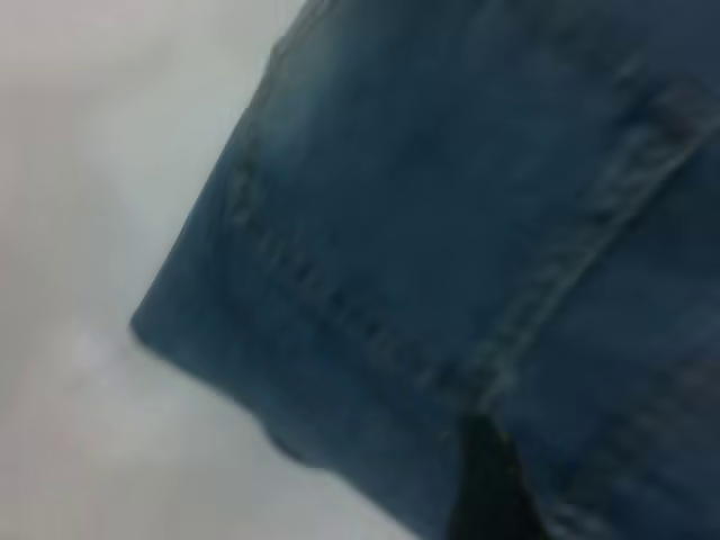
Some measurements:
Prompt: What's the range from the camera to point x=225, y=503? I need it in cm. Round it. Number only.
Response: 31

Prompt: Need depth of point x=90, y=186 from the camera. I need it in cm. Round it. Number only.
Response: 33

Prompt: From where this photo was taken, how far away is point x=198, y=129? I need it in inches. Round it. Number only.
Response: 12

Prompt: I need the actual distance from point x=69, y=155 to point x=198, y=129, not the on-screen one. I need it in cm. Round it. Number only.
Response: 7

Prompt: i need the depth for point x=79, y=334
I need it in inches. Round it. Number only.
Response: 13

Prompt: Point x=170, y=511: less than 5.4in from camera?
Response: no

